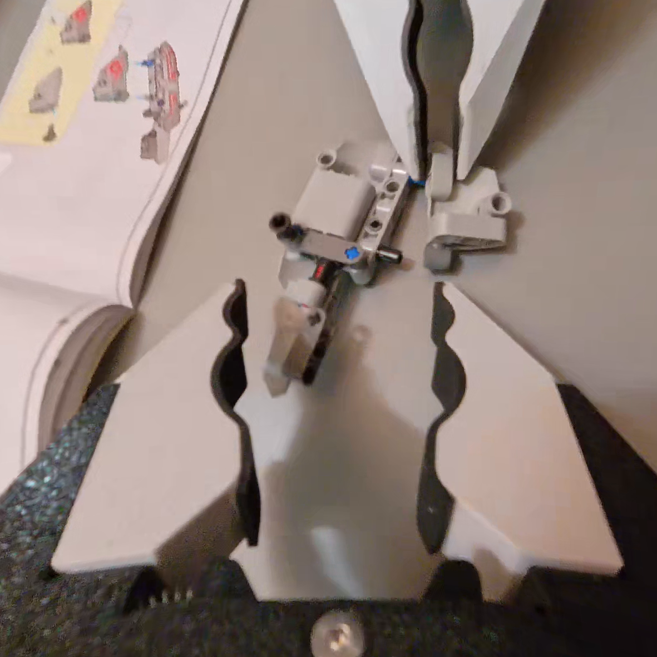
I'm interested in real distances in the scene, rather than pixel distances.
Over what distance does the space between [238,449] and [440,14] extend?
7.52 inches

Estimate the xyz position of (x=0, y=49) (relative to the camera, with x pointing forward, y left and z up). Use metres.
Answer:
(0.259, 0.183, 0.156)

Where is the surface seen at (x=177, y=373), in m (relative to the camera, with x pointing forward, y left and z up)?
(0.096, 0.032, -0.009)

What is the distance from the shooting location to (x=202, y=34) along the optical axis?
215mm

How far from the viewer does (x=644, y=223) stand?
140mm

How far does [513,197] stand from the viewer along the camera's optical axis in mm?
154

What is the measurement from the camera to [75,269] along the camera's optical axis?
19.4 centimetres

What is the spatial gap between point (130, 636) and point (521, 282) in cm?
13.8

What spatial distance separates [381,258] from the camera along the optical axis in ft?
0.508

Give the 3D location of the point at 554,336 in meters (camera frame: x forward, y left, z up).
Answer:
(0.139, -0.072, -0.003)

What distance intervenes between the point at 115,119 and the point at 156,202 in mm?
60

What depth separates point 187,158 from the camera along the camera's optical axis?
0.198m

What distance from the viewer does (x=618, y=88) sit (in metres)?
0.153

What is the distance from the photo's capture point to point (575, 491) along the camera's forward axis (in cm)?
7.0

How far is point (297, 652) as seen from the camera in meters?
0.049
